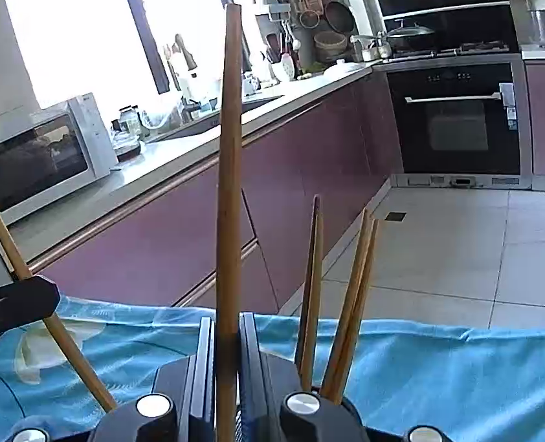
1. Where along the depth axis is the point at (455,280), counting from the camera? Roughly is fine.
152 centimeters.
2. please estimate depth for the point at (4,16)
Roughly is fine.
105 centimeters.
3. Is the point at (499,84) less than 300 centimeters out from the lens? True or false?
True.
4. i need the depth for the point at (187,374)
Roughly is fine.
9 centimeters.
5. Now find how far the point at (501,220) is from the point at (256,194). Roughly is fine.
132 centimeters.
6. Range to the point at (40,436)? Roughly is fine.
6 centimeters.
